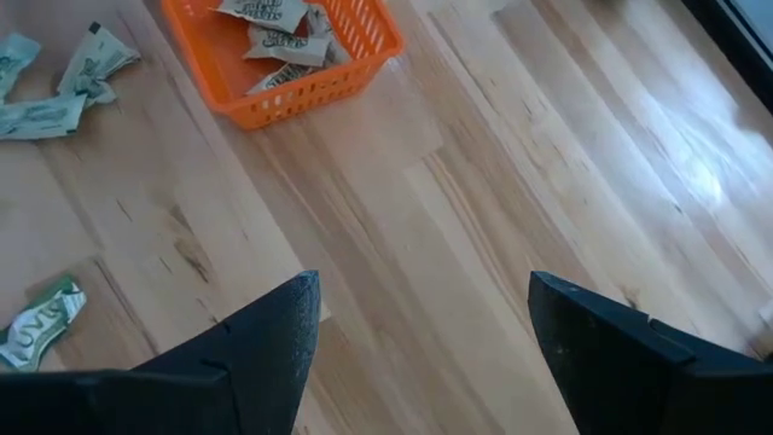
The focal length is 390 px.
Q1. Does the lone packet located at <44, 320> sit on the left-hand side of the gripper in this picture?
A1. yes

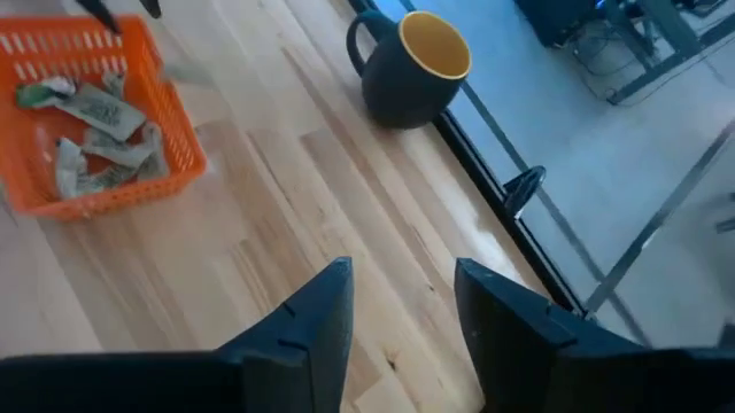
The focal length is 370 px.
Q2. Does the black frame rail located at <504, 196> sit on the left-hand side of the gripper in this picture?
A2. no

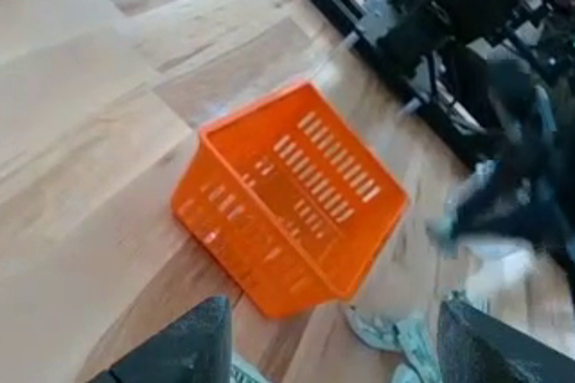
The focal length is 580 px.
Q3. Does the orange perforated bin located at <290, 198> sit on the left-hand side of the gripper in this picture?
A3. yes

